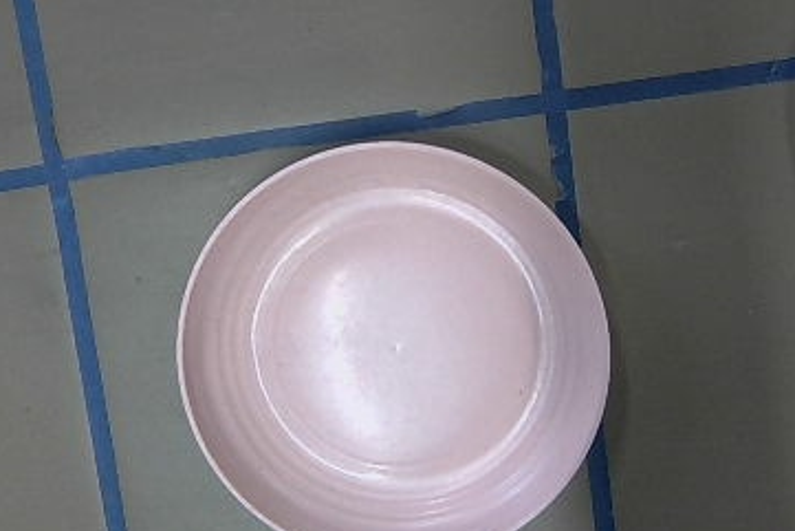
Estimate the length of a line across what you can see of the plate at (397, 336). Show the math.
Physical span ≈ 20.2 cm
Opposite edges: (203, 449), (585, 258)
Span in the image = √((585 − 203)² + (449 − 258)²) = 427 px
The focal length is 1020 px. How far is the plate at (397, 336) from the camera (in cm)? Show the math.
Depth = focal length × physical span ÷ span in the image = 1020 × 20.2 ÷ 427 = 48.3 cm
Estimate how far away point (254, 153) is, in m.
0.49
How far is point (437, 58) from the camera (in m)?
0.48
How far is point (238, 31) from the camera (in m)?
0.48
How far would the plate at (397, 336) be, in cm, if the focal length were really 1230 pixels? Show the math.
Depth = focal length × physical span ÷ span in the image = 1230 × 20.2 ÷ 427 = 58.2 cm
